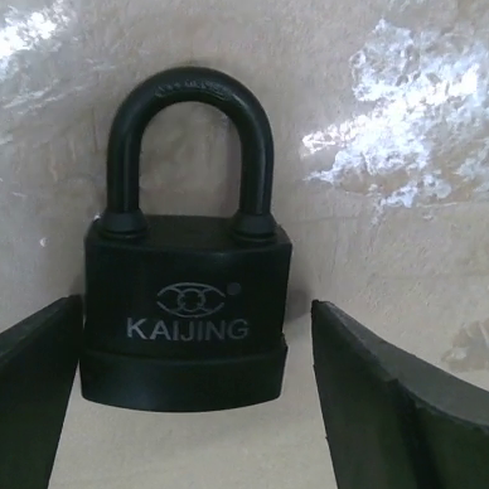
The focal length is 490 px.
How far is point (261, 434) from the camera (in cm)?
18.0
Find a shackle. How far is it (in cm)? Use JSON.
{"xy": [184, 83], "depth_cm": 11.4}
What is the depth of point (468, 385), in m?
0.083
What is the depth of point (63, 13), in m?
0.117
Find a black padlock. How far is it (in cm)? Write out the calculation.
Pixel: (187, 290)
Endpoints: (182, 410), (194, 67)
Span in the image = sqrt((194 - 182)^2 + (410 - 67)^2) = 343 px
Real span: about 8.8 cm
Distance from the camera = focal length * real span / span in the image = 490 * 8.8 / 343 = 12.6 cm
